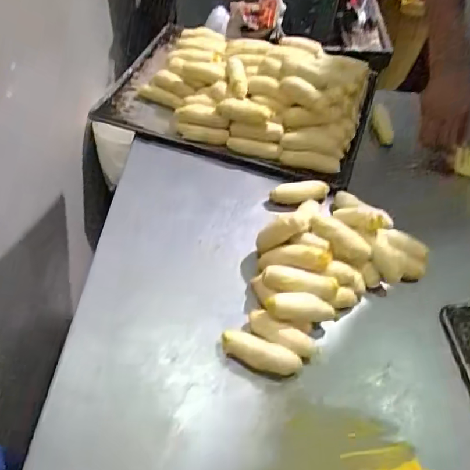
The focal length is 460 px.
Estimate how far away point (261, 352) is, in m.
0.53
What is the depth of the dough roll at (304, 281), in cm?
57.4
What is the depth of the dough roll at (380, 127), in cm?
79.8
